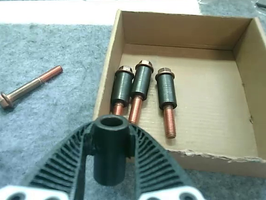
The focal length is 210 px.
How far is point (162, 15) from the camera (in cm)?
23.4
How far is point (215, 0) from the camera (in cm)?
32.4
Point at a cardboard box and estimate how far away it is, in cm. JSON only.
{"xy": [182, 32], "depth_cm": 24.9}
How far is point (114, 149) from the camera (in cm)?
11.3
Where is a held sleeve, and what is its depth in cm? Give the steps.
Location: (109, 155)
Opposite edges: (113, 115), (113, 185)
Size in pixels = 185 - 115 = 70 px
Real size ≈ 4.0 cm
Distance from the camera = focal length × real size / size in pixels = 210 × 4.0 / 70 = 12.0 cm
